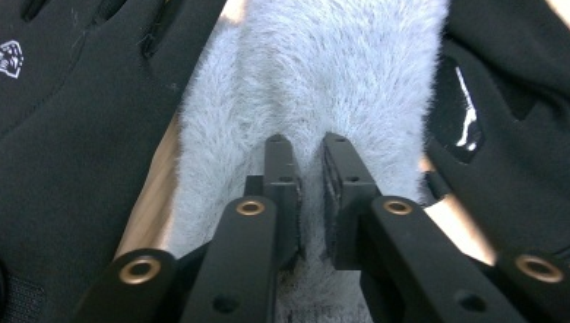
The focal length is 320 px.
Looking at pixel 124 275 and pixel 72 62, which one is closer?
pixel 124 275

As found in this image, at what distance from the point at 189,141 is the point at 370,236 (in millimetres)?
74

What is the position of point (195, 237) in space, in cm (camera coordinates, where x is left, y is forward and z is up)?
(3.0, 10.6, -2.5)

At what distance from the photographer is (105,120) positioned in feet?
0.359

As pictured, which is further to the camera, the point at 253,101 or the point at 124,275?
the point at 253,101

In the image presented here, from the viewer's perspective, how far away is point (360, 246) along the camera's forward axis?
0.271ft

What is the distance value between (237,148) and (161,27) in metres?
0.057

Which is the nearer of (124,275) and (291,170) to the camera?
(124,275)

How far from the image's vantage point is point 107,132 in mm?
109

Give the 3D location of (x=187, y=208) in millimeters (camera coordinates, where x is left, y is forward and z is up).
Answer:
(34, 110, -16)

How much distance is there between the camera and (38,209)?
0.338 feet

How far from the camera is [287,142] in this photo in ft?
0.350

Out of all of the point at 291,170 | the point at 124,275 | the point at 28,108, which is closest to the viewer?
the point at 124,275

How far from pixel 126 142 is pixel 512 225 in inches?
5.74

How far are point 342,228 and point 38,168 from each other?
0.102 m

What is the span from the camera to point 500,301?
4.9 centimetres

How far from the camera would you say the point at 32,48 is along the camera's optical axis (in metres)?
0.118

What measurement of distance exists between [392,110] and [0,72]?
0.474 ft

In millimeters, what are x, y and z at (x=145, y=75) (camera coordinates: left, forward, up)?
(50, 114, 31)

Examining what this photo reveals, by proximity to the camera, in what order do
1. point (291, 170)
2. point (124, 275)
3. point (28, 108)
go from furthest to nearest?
point (28, 108) → point (291, 170) → point (124, 275)

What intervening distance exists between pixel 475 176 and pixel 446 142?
1.9 cm

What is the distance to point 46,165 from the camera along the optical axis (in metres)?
0.106

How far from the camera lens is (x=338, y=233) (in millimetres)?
83
